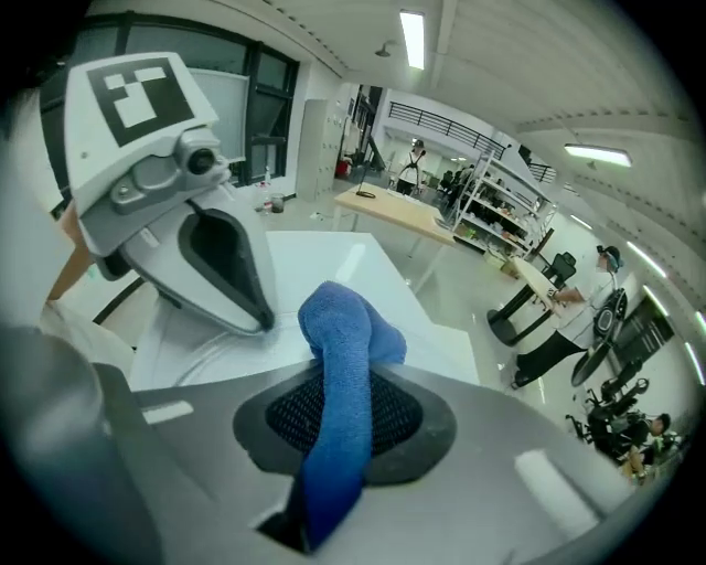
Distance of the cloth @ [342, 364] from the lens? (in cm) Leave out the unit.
7.5
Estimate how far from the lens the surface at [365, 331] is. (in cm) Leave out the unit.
9.5
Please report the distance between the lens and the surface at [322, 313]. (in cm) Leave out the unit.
9.6
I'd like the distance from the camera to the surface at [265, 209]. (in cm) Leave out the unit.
228.3
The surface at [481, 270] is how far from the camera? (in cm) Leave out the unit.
255.4
